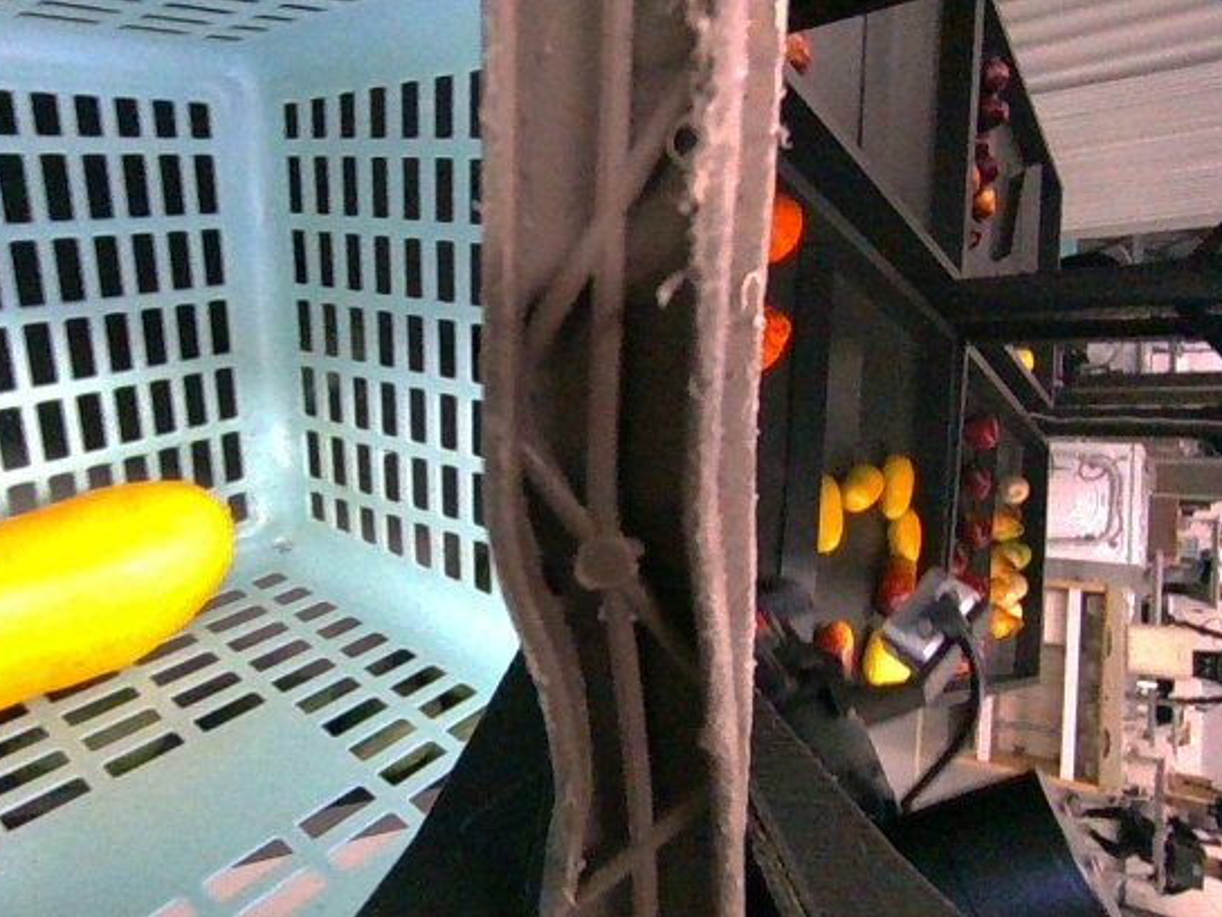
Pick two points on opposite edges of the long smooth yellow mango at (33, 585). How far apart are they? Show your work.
True size ≈ 5.6 cm
Edges: (11, 517), (67, 686)
Size in the image = √((67 - 11)² + (686 - 517)²) = 178 px
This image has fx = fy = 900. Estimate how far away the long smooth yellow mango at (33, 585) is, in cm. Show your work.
Distance = focal length · true size / size in the image = 900 · 5.6 / 178 = 28.3 cm
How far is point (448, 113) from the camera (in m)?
0.279
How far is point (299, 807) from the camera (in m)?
0.259
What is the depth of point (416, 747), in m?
0.284
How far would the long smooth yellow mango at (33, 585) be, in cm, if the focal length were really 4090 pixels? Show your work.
Distance = focal length · true size / size in the image = 4090 · 5.6 / 178 = 128.7 cm
